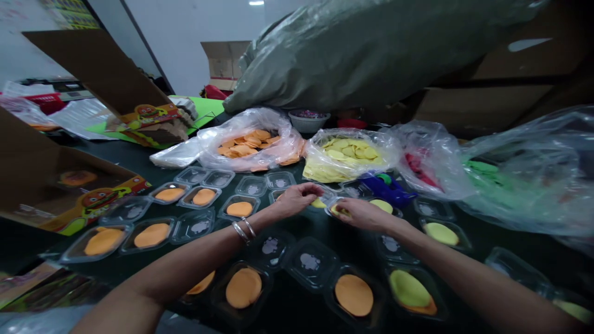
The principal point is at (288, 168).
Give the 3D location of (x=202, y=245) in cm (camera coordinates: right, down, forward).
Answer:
(-12.5, 14.8, 21.5)

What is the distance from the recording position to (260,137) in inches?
28.31

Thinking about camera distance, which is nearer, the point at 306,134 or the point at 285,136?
the point at 285,136

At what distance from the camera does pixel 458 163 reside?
40.2 cm

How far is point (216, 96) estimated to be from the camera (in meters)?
1.862

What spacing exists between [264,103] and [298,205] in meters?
0.796

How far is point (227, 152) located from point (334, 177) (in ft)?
1.469

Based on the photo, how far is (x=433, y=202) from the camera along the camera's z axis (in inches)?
17.24

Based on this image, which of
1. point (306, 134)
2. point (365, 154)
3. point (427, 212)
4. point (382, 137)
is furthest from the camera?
point (306, 134)

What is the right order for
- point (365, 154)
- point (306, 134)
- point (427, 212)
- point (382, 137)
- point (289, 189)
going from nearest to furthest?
point (289, 189) → point (427, 212) → point (382, 137) → point (365, 154) → point (306, 134)

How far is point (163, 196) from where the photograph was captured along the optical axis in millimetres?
412

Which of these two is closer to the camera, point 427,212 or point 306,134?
point 427,212

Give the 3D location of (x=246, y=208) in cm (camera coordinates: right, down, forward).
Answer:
(-11.0, 13.8, 38.7)

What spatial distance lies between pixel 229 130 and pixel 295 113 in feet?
1.610

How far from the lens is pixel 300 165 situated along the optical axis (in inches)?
23.98

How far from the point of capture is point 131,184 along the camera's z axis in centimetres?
41.4

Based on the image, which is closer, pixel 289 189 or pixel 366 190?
pixel 289 189

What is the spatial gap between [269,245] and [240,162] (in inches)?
13.54

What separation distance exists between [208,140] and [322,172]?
0.414 m

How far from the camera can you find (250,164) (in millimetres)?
521

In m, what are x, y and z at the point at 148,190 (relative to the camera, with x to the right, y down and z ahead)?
(-0.439, 0.088, 0.462)

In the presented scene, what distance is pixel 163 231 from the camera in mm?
330

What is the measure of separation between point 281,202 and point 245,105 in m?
0.770
